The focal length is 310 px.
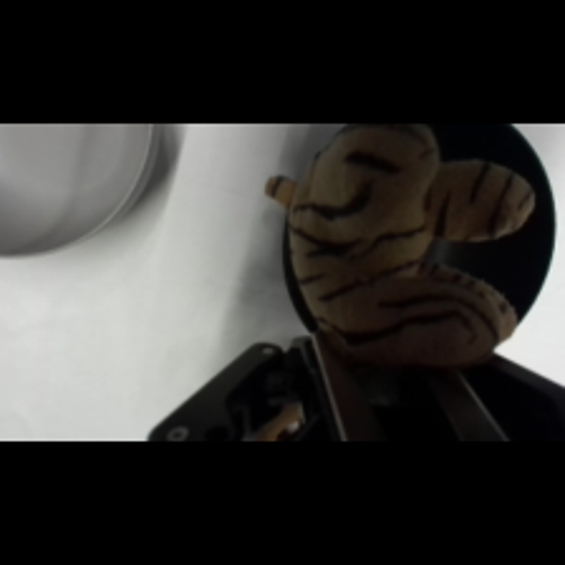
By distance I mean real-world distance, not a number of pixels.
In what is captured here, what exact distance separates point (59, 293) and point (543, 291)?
40.8 cm

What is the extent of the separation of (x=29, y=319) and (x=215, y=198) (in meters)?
0.18

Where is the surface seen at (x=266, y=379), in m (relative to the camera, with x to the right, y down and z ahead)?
(-0.006, 0.033, 0.108)

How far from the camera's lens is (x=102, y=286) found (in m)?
0.24

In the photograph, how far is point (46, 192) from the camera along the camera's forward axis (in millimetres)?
230

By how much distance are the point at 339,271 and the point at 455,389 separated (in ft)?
0.15

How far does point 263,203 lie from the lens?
240mm

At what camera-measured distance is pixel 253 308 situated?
0.26 metres

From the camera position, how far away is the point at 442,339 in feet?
0.29

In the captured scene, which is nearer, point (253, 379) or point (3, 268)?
point (253, 379)

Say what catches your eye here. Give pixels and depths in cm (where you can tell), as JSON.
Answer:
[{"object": "shiny grey metal bowl", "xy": [69, 182], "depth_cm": 23.0}, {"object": "matte black bowl", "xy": [535, 283], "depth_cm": 20.4}, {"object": "tiger", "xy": [392, 240]}]

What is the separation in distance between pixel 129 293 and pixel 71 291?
45 millimetres

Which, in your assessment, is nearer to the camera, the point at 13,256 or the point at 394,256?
the point at 394,256

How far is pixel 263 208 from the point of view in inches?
9.48

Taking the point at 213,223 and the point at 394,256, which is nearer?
the point at 394,256

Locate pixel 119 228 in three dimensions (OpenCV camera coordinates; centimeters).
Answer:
(-12.7, -4.5, 23.7)

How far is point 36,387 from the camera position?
0.26m

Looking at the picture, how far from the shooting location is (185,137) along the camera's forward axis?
229 mm
